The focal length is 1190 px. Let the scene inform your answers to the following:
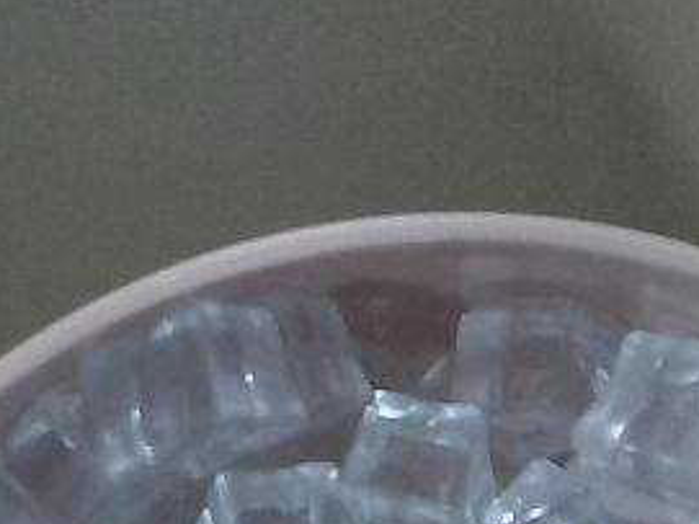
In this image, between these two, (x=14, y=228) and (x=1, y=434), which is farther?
(x=14, y=228)

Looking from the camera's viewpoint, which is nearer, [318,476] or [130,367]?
[130,367]

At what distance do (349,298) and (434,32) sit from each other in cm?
7.5

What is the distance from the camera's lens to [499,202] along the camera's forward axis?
0.247 m

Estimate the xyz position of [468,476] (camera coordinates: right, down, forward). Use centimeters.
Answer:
(1.9, 3.5, 19.9)

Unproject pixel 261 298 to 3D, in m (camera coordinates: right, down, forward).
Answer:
(-0.012, 0.005, 0.167)

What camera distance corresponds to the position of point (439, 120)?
0.803 feet

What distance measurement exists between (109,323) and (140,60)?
0.343 ft

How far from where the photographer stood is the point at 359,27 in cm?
24.2

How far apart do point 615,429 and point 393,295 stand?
39mm

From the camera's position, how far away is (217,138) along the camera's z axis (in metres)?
0.243

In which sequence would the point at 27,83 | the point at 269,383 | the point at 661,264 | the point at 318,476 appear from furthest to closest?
the point at 27,83 > the point at 318,476 > the point at 269,383 > the point at 661,264

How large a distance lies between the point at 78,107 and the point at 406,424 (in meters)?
0.098

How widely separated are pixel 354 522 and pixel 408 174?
0.078 metres

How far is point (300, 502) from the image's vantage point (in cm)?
19.5

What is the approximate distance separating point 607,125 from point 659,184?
0.016m

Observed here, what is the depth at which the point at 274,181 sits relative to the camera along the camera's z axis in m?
0.245

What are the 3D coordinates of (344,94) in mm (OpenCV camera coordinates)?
(-1, -34, 243)

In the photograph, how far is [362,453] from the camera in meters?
0.197

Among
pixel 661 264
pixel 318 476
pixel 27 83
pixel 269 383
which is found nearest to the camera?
pixel 661 264

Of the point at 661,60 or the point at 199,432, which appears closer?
the point at 199,432

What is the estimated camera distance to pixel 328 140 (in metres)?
0.245

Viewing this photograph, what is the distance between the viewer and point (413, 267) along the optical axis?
169 millimetres
